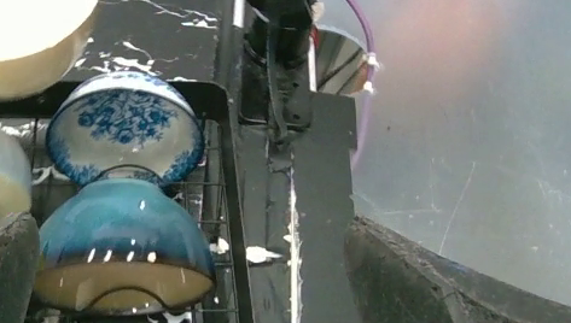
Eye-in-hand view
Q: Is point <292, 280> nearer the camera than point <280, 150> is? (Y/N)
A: Y
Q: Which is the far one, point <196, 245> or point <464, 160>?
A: point <464, 160>
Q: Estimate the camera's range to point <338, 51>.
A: approx. 577 mm
